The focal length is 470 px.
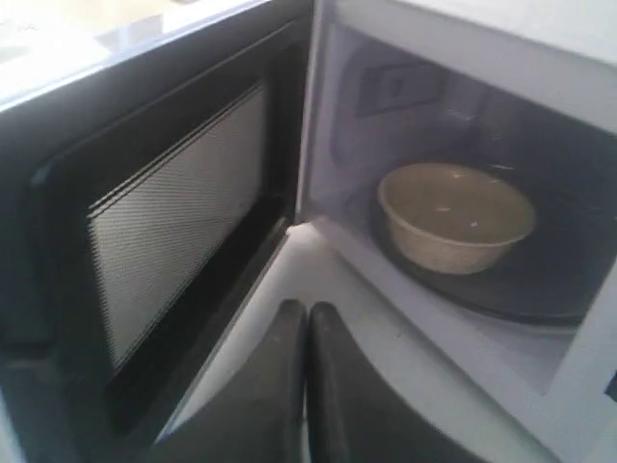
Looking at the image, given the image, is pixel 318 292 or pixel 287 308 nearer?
pixel 287 308

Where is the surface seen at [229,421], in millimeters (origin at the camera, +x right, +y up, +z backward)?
(-11, -29, -67)

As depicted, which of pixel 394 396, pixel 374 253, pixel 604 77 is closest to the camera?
pixel 394 396

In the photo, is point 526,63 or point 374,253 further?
point 374,253

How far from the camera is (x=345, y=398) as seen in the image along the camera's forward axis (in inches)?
2.96

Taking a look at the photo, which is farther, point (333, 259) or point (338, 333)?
point (333, 259)

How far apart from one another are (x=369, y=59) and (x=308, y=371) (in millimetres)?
337

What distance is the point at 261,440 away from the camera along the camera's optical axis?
0.204ft

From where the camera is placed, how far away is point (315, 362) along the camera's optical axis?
0.09 metres

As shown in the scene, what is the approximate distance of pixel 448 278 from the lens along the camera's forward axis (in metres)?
0.35

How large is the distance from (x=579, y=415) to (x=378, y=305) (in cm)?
18.7

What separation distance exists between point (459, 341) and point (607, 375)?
104 millimetres

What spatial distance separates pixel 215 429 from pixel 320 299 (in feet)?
1.27

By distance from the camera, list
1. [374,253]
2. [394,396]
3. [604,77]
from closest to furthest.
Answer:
[394,396], [604,77], [374,253]

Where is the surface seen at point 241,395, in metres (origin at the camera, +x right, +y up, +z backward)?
(-0.010, -0.029, -0.075)

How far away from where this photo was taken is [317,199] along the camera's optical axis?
0.46 meters

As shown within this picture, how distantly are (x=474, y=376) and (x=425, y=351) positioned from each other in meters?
0.06

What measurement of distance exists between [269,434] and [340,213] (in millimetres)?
380

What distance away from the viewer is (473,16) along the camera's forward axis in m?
0.26

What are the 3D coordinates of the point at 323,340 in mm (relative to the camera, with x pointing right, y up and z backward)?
(3, -26, -95)

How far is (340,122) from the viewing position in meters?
0.42

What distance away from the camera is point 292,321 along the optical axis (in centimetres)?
10.2

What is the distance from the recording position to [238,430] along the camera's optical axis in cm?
6.5
